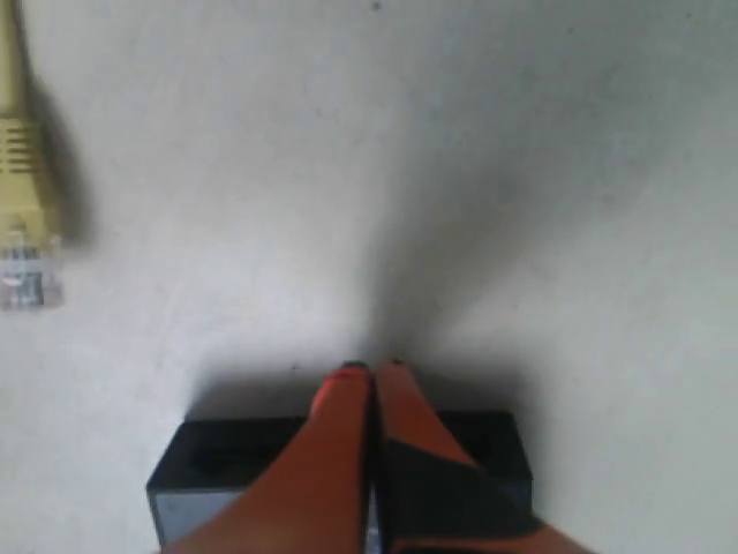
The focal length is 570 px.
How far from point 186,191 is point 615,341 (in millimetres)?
100

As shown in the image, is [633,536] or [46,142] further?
[633,536]

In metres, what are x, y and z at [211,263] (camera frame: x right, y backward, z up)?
(-0.034, -0.125, -0.003)

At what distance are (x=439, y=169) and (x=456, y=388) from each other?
5.3 centimetres

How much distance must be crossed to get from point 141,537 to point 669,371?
140 millimetres

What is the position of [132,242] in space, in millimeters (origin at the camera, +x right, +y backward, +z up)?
(-51, -124, 2)

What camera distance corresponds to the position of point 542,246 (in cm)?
12.1

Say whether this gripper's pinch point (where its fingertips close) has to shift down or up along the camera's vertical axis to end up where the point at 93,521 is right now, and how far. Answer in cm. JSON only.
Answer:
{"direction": "down", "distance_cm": 3.9}

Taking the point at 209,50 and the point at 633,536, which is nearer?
the point at 209,50

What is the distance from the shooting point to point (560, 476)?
14.2 centimetres

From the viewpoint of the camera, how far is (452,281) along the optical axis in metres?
0.125

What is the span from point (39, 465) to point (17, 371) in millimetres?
28

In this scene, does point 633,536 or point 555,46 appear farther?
point 633,536

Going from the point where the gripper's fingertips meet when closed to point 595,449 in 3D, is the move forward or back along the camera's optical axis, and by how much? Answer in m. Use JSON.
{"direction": "forward", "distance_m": 0.019}

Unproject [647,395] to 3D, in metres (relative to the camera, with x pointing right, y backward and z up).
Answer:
(0.065, -0.133, -0.033)

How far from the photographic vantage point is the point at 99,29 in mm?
110

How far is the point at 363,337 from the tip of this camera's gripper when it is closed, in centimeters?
1.6

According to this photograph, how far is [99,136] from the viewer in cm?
11.7

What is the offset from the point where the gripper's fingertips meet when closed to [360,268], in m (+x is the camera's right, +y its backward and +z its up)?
(-0.003, -0.005, 0.028)

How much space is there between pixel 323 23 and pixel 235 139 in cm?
2.8

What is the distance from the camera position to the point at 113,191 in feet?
0.395

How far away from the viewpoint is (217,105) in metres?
0.114

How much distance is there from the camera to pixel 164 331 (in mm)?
131

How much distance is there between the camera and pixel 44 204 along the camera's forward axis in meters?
0.115
